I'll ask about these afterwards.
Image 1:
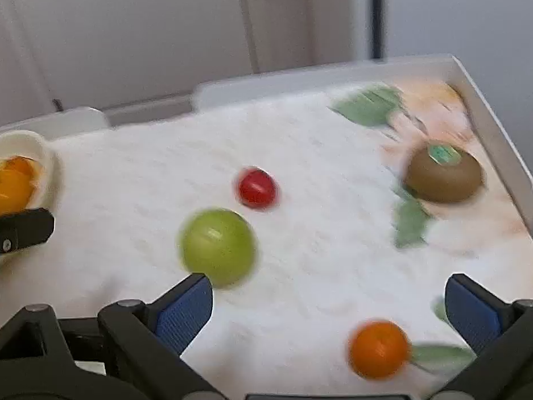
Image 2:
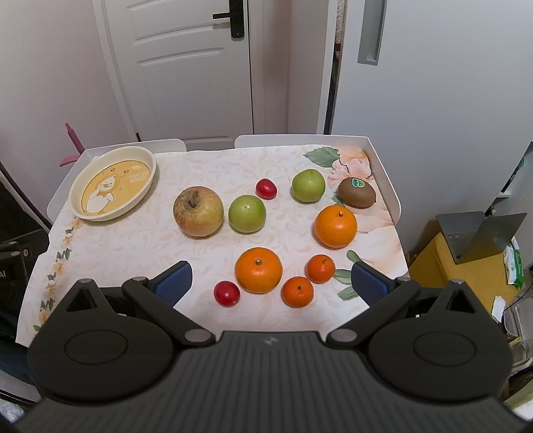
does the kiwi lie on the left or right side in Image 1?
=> Right.
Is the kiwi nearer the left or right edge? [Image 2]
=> Right.
